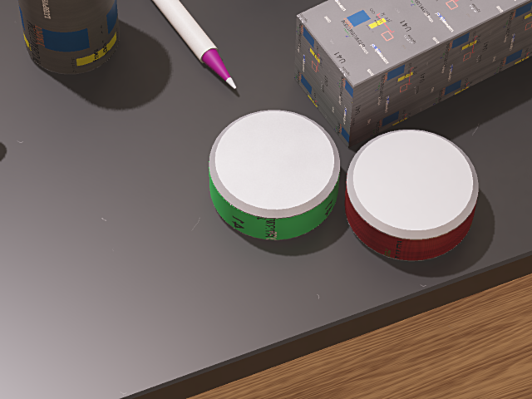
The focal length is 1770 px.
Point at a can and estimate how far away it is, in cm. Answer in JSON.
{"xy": [411, 194], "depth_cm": 112.7}
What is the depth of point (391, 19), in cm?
116.1
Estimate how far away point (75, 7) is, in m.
1.157
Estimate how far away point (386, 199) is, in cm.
112.5
